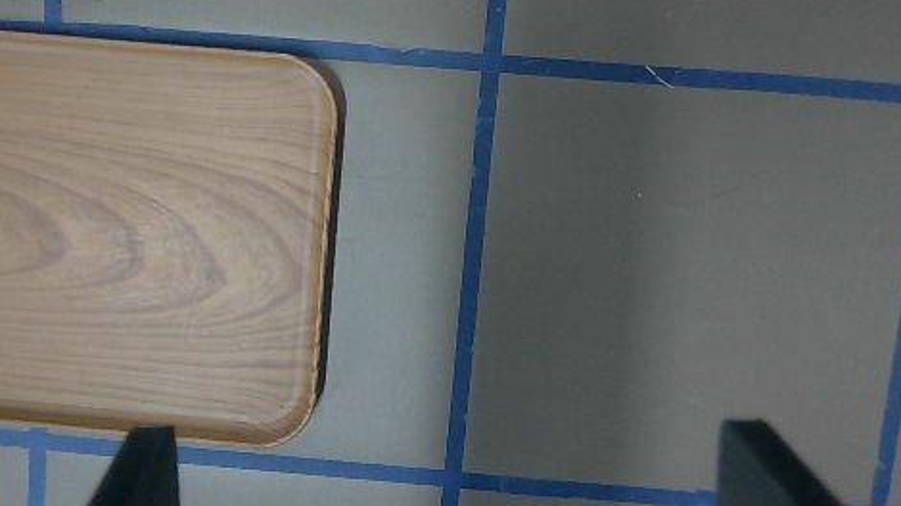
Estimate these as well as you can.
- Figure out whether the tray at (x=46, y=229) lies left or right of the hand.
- Left, no doubt.
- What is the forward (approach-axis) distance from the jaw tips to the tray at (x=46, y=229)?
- The tray at (x=46, y=229): 34.0 cm.
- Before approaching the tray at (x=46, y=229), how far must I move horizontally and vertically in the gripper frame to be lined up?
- You'd move 20.0 cm to the left and 3.8 cm down.
